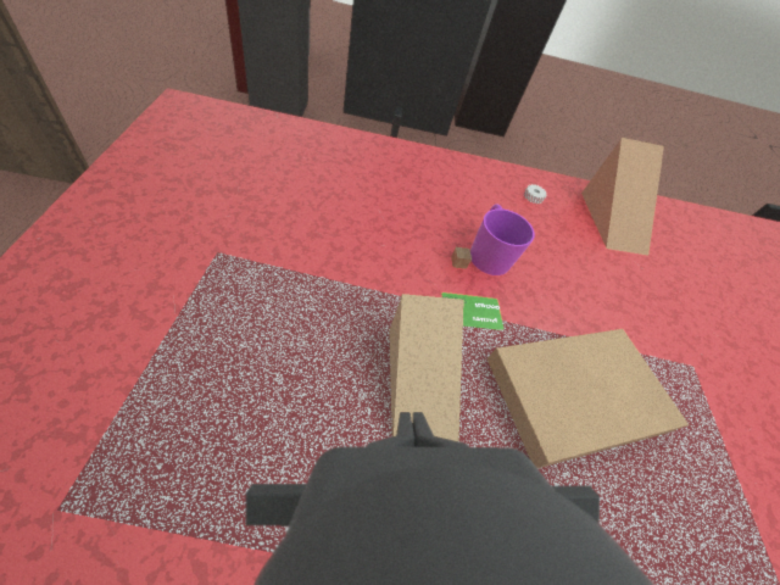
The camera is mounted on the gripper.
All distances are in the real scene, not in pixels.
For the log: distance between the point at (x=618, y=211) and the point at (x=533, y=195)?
15.1 centimeters

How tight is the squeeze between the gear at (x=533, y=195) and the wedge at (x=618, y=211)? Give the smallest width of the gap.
9.6 centimeters

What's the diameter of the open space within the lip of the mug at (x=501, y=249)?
7.3 centimeters

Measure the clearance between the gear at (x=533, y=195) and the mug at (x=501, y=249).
14.4 centimeters

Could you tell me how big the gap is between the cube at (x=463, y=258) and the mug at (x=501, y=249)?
0.8 centimeters

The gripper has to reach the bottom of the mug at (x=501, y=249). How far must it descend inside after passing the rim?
6.7 centimeters

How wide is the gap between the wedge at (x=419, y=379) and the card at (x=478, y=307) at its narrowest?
1.7 centimeters

